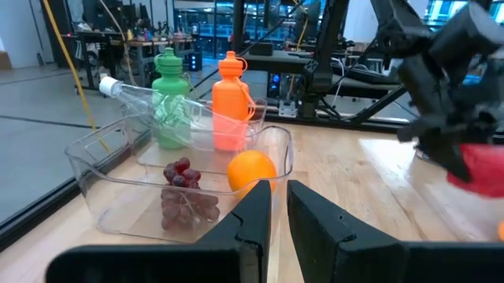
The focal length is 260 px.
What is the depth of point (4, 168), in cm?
203.3
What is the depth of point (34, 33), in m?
5.069
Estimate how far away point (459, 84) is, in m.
0.368
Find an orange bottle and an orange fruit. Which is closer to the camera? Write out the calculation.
Orange bottle: pixel (233, 102), depth ≈ 49.7 cm
Orange fruit: pixel (250, 166), depth ≈ 35.1 cm
Comparison: 35.1 < 49.7
Answer: orange fruit
